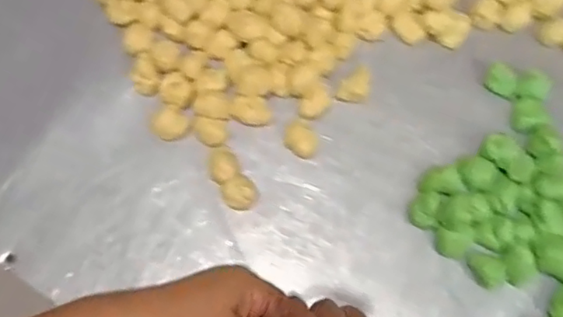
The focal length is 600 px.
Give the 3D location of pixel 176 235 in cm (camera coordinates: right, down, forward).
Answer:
(-9.5, 6.9, 54.0)

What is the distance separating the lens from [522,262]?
516mm

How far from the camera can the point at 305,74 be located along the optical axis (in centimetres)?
56.1

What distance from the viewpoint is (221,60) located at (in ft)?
1.922

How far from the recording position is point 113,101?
0.561m

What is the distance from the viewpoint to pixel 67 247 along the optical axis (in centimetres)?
53.1

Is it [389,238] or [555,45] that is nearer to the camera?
[389,238]

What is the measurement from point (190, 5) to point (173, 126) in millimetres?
121

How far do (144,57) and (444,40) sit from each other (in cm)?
29.1

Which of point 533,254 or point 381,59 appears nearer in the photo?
point 533,254

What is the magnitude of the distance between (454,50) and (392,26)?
6.5 cm

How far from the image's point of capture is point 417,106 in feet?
1.902

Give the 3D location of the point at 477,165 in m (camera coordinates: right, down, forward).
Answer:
(0.179, 0.006, 0.545)

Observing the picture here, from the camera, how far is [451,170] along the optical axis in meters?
0.527

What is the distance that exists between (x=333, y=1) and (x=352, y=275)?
0.257 metres

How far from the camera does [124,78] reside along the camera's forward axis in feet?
1.854

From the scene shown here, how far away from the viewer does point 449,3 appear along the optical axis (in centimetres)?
58.0

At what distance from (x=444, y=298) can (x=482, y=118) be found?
0.175 meters

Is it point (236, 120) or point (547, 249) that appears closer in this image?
point (547, 249)

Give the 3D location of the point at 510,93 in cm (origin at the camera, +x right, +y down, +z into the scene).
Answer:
(21.6, -6.1, 56.6)

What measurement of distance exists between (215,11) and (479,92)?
268 millimetres
